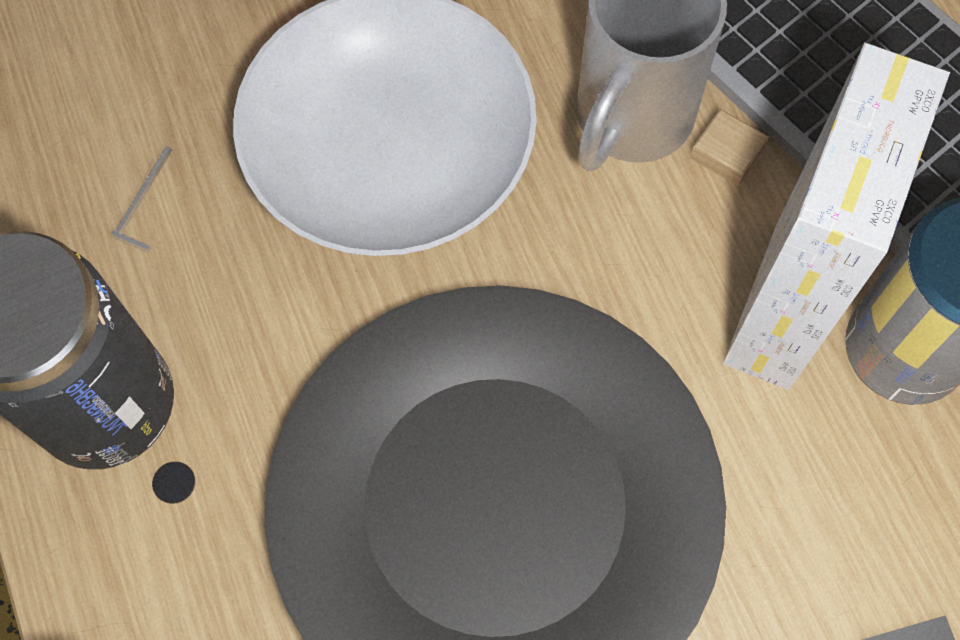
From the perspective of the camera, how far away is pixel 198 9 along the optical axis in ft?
2.530

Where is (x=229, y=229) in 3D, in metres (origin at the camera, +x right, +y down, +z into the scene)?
(-0.141, -0.051, 0.720)

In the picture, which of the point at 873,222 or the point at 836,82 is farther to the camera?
the point at 836,82

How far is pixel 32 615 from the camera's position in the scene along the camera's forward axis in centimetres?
64.6

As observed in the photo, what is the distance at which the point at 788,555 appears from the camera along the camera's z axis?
65.2 cm

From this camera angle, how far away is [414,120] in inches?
29.06

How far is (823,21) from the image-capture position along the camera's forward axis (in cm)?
74.3

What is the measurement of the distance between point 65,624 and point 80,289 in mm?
194

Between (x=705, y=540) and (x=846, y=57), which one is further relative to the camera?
(x=846, y=57)

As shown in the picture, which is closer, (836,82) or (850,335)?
(850,335)

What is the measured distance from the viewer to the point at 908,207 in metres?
0.701

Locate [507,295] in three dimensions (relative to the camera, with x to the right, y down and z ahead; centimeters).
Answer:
(1.5, -1.3, 68.9)

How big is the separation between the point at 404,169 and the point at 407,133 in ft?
0.076

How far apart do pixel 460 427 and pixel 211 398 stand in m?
0.134

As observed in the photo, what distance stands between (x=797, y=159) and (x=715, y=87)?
2.58 inches

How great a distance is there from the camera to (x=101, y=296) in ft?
1.864

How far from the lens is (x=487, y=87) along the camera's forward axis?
73.4 centimetres

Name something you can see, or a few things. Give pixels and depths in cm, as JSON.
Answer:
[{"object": "mug", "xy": [641, 81], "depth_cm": 65.1}, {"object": "box", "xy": [838, 214], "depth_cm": 51.6}]
